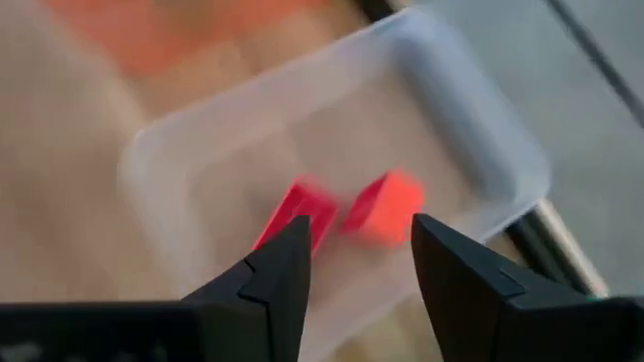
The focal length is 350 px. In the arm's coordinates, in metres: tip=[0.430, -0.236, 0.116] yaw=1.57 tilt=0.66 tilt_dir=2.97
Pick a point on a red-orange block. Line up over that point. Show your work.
Red-orange block: pixel (387, 203)
Where the gripper would land: (325, 250)
Gap right in the picture: about 0.022 m
Gap up in the picture: about 0.018 m
Picture right, in the arm's axes = (cos(yaw), sin(yaw)) = (cos(1.57), sin(1.57)) = (0.001, 1.000)
Picture up, in the arm's axes = (-sin(yaw), cos(yaw)) = (-1.000, 0.001)
Move = gap right * picture right + gap up * picture up = 0.022 * (0.001, 1.000) + 0.018 * (-1.000, 0.001) = (-0.018, 0.022) m
Target = tip + move = (0.430, -0.236) + (-0.018, 0.022) = (0.412, -0.214) m
Length of the move = sqrt((-0.018)^2 + 0.022^2) = 0.028 m
Lined up before moving (within 0.02 m)? 0.028 >= 0.02, so no
